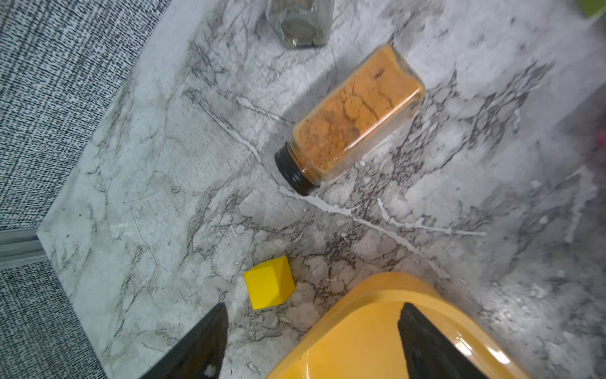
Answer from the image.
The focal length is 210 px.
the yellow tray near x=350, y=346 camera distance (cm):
17.9
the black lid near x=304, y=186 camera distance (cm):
15.4
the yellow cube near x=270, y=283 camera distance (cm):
17.0
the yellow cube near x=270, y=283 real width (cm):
3.8
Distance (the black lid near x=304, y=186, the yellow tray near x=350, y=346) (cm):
13.4
